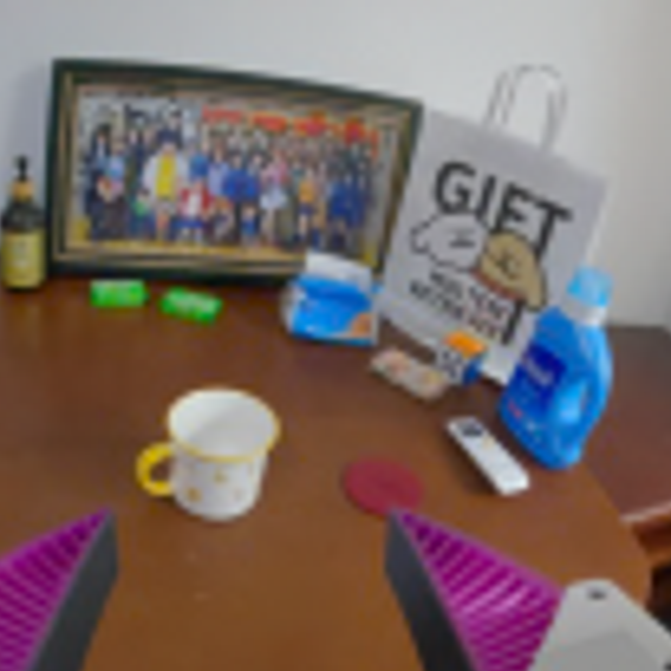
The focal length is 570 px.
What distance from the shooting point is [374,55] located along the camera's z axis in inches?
34.83

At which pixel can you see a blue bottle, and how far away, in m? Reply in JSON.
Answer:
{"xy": [556, 387], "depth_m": 0.664}

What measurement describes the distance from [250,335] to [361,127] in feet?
1.296

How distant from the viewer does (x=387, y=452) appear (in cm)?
65.0

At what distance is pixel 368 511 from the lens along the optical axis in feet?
1.839

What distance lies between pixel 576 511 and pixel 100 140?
840 mm

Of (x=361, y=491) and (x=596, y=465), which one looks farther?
(x=596, y=465)

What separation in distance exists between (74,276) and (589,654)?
89.4 cm

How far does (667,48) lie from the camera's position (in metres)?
1.026

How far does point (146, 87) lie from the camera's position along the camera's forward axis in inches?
30.47

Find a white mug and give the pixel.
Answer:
(211, 439)

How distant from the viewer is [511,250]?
76.3cm

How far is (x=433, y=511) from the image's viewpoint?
22.82 inches

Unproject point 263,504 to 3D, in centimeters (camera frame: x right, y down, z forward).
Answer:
(-6.7, 16.7, 54.0)

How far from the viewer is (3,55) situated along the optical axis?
70.2 centimetres

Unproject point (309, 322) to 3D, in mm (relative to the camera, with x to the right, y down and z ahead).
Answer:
(-37, -18, 812)

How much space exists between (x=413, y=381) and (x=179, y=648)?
0.482 metres

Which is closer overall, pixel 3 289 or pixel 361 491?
pixel 361 491

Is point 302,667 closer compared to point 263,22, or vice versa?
point 302,667
